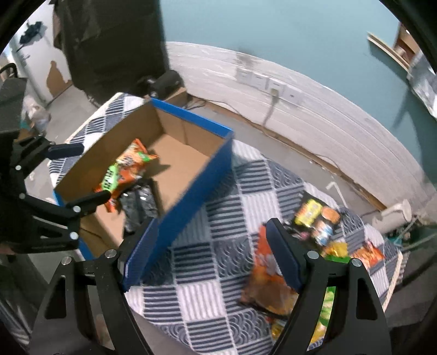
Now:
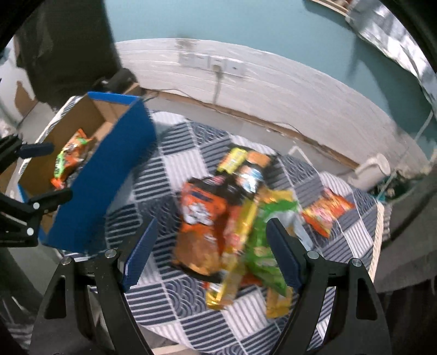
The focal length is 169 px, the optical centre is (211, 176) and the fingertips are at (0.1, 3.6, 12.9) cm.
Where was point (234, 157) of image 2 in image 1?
[310, 209]
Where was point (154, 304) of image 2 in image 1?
[215, 334]
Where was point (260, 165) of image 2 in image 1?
[332, 221]
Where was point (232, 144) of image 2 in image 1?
[304, 192]
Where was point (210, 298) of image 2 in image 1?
[275, 331]
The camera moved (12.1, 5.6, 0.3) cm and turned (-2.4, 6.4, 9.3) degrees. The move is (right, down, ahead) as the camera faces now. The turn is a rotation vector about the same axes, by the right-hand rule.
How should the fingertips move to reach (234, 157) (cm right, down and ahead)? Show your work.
Same point in image 1: (310, 209)
Lens distortion: too large to triangulate
Depth by eye: about 29.3 cm
Right of the camera = (x - centre x) * depth / focal length = (234 - 211) * 29.3 / 169 = 4.0 cm
Down from the camera = (y - centre y) * depth / focal length = (157 - 176) * 29.3 / 169 = -3.3 cm
Offset = (right, down, depth) - fingertips = (4.0, -3.3, 29.3) - (0.1, 3.6, 12.9) = (3.9, -6.9, 16.4) cm
Would the fingertips close on that exact spot? no
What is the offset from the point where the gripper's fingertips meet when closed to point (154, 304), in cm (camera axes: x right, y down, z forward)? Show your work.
Same point in image 1: (215, 334)
Lens distortion: too large to triangulate
Depth by eye: about 20.7 cm
Right of the camera: about -9.5 cm
Down from the camera: about 21.0 cm
Offset = (right, down, depth) - fingertips = (-9.5, 21.0, 20.7) - (0.1, 3.6, 12.9) = (-9.6, 17.4, 7.8) cm
Would the fingertips close on that exact spot? no
